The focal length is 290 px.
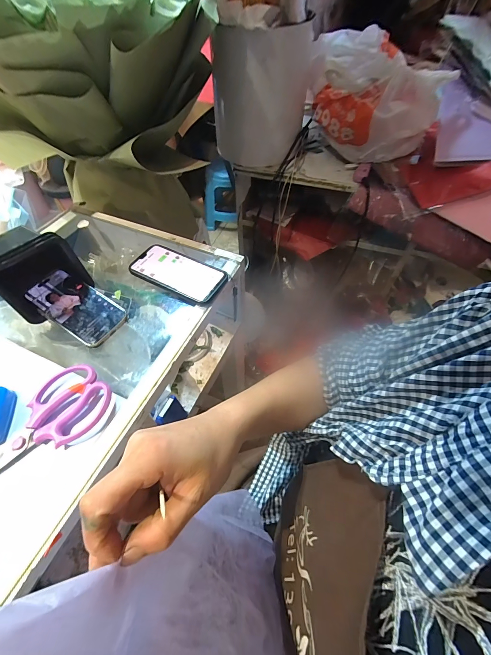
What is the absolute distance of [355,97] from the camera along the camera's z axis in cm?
59.7

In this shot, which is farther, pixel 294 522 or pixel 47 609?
pixel 294 522

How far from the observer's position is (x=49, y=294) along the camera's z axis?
433 mm

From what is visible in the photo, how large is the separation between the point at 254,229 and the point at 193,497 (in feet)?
2.901

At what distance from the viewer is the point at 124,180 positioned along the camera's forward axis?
0.677 m

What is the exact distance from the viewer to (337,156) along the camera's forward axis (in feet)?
2.523

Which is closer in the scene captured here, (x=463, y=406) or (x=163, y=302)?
(x=463, y=406)

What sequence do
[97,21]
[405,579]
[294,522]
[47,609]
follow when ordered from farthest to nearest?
[97,21], [294,522], [405,579], [47,609]

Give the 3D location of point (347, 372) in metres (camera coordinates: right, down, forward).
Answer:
(0.113, 0.050, 0.322)

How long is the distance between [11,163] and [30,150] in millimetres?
44

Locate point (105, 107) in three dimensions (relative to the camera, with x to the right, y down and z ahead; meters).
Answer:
(-0.237, -0.372, 0.491)

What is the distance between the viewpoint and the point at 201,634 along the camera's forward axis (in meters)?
0.219

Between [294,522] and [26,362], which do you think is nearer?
[294,522]

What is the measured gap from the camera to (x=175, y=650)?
8.59 inches

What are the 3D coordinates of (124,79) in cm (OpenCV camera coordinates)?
(-18.5, -37.7, 44.3)

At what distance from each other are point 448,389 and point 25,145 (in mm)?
715

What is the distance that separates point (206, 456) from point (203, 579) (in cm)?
9.8

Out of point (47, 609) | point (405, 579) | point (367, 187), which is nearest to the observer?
point (47, 609)

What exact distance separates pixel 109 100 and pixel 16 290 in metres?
0.343

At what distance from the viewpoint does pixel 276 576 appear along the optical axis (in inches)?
13.48

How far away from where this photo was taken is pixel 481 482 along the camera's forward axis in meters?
0.164

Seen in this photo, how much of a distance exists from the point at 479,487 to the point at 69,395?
399 millimetres

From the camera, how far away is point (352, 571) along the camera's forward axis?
0.202 metres
